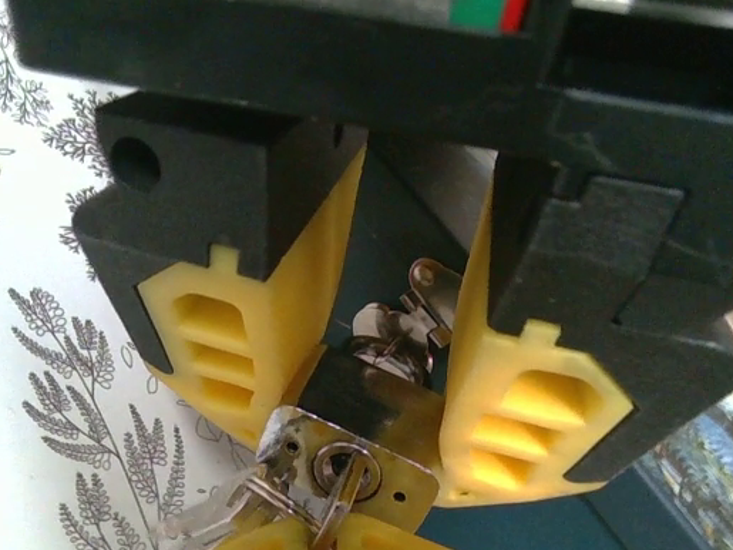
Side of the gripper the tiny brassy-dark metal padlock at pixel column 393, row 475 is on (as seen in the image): right
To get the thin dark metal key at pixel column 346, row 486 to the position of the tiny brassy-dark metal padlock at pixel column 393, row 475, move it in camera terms 8 mm right, 1 mm up and 4 mm forward.
